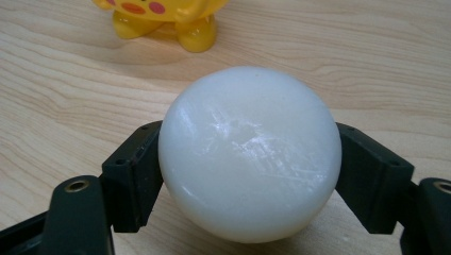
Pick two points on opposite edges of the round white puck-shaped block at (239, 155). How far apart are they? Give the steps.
Actual span ≈ 6.0 cm
Edges: (159, 155), (340, 155)
Apparent span = 340 - 159 = 181 px
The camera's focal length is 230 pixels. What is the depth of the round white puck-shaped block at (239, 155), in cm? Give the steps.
Depth = focal length · actual span / apparent span = 230 · 6.0 / 181 = 7.6 cm
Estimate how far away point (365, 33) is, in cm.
18.6
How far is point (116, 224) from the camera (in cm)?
7.0
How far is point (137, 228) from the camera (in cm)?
7.1
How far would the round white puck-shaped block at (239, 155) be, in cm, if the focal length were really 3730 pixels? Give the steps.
Depth = focal length · actual span / apparent span = 3730 · 6.0 / 181 = 123.6 cm
